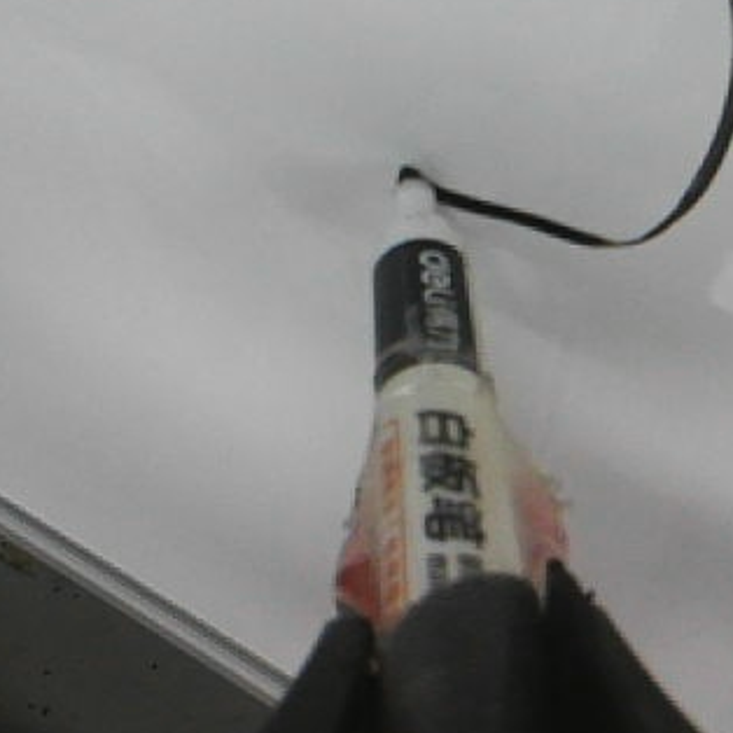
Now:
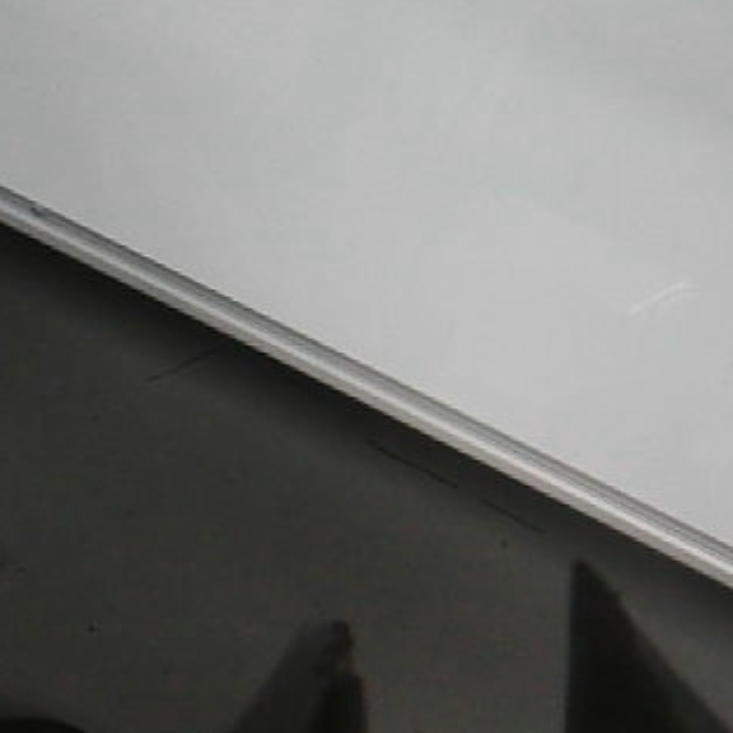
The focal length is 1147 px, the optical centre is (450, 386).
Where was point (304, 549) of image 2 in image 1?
hidden
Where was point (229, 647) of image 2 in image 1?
hidden
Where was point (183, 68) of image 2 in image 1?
[70, 332]
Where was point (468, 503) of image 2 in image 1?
hidden
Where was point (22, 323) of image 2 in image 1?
hidden
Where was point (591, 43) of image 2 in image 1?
out of view
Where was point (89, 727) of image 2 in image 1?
out of view
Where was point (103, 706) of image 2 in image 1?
out of view
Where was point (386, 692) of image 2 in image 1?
out of view
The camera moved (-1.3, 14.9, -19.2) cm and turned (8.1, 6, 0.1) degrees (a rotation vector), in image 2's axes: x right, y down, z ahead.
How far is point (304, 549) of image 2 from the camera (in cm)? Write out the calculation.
Match in image 1: hidden, so can't triangulate
Estimated depth ≈ 116.5 cm
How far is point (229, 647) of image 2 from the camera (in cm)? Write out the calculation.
Match in image 1: hidden, so can't triangulate
Estimated depth ≈ 112.9 cm
